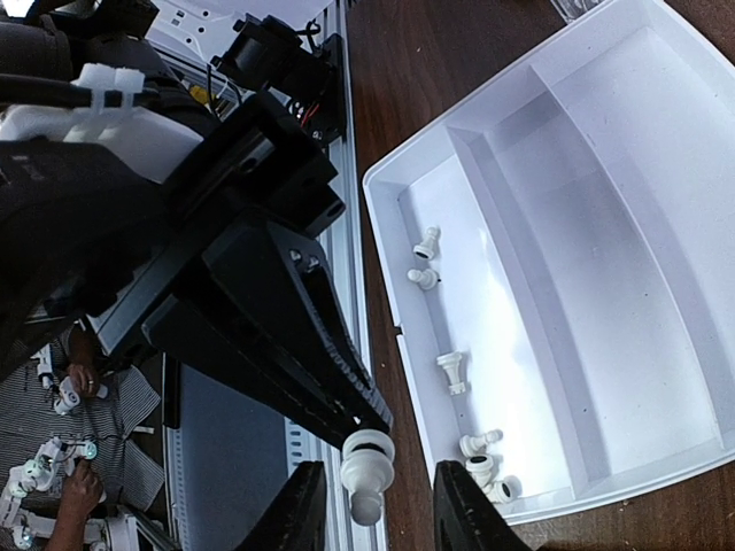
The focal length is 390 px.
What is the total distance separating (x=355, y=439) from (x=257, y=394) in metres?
0.032

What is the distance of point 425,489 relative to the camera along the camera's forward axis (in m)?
0.257

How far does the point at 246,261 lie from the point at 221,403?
1.517 feet

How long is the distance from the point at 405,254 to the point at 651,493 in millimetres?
237

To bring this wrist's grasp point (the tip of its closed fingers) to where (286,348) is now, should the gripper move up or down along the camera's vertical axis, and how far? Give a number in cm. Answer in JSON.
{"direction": "up", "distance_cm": 3.3}

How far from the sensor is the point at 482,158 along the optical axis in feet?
0.919

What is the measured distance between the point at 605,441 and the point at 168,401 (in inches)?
27.76

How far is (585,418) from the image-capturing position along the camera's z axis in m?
0.193

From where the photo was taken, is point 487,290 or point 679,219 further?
point 487,290

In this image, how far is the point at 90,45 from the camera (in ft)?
0.391

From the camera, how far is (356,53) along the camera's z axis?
0.450 m

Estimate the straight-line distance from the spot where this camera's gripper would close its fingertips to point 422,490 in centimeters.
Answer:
20.2

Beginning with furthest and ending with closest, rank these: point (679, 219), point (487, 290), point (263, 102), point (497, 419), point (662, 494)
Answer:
1. point (487, 290)
2. point (497, 419)
3. point (679, 219)
4. point (662, 494)
5. point (263, 102)

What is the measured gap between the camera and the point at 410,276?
0.281 metres

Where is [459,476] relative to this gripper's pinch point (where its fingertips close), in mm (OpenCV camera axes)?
(18, -7, -12)

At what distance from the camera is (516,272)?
0.241 meters

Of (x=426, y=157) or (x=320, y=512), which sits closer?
(x=320, y=512)

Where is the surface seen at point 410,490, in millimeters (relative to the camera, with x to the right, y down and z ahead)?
(28, 167, 265)

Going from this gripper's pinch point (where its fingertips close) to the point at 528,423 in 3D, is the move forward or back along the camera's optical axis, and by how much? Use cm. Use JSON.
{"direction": "forward", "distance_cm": 12.5}

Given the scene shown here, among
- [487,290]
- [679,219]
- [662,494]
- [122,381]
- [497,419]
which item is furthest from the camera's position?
[122,381]

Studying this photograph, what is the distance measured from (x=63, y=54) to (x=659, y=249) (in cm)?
29.6

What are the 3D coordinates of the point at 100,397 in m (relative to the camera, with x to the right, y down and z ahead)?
(-0.676, 0.310, 0.769)

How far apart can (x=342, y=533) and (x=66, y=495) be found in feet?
2.357

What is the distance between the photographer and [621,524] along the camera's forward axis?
16.0 cm

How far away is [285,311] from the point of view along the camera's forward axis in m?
0.103

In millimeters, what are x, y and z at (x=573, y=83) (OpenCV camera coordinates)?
(147, -139, 237)

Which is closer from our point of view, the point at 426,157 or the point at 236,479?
the point at 426,157
